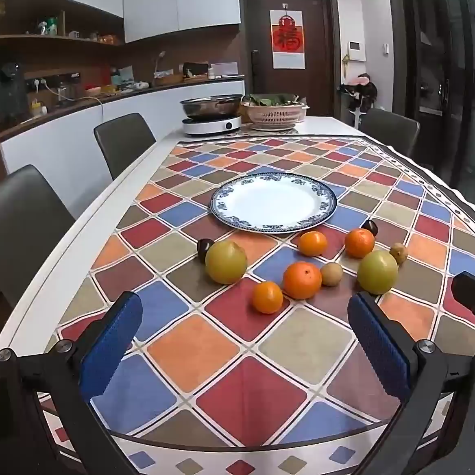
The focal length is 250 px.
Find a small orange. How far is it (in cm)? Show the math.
Location: (303, 279)
Edge pixels: (282, 280), (321, 280)
Apparent size = 321 - 282 = 39 px
True size ≈ 4.0 cm
Distance = focal length * true size / apparent size = 250 * 4.0 / 39 = 25.6 cm
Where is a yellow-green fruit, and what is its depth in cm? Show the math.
Location: (226, 261)
Edge pixels: (222, 241), (230, 283)
Apparent size = sqrt((230 - 222)^2 + (283 - 241)^2) = 43 px
True size ≈ 4.8 cm
Distance = focal length * true size / apparent size = 250 * 4.8 / 43 = 27.9 cm
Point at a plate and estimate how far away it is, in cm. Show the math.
Location: (266, 202)
Edge pixels: (210, 200), (336, 204)
Apparent size = sqrt((336 - 210)^2 + (204 - 200)^2) = 126 px
True size ≈ 21.7 cm
Distance = focal length * true size / apparent size = 250 * 21.7 / 126 = 43.1 cm
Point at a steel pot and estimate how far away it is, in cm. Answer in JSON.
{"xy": [214, 106], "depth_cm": 87.7}
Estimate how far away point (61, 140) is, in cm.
90.5
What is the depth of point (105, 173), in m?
1.313
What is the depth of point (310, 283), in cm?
24.2
